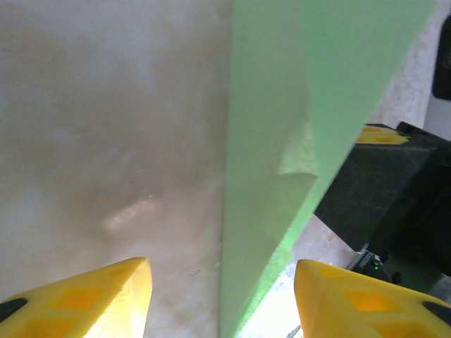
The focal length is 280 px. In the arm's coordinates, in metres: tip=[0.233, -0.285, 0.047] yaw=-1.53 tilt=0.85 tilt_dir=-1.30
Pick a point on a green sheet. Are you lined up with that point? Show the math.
Green sheet: pixel (284, 165)
Going straight down, the gripper lands at: (162, 237)
Offset right in the picture ~ 0.042 m
Offset up in the picture ~ 0.029 m
Picture right, in the arm's axes = (cos(yaw), sin(yaw)) = (cos(-1.53), sin(-1.53)) = (0.041, -0.999)
Picture up, in the arm's axes = (-sin(yaw), cos(yaw)) = (0.999, 0.041)
Move = offset right * picture right + offset up * picture up = 0.042 * (0.041, -0.999) + 0.029 * (0.999, 0.041) = (0.031, -0.041) m
Goal = tip + move = (0.233, -0.285) + (0.031, -0.041) = (0.264, -0.326) m
Length of the move = sqrt(0.031**2 + (-0.041)**2) = 0.051 m
Lined up (within 0.02 m)? 0.051 >= 0.02, so no
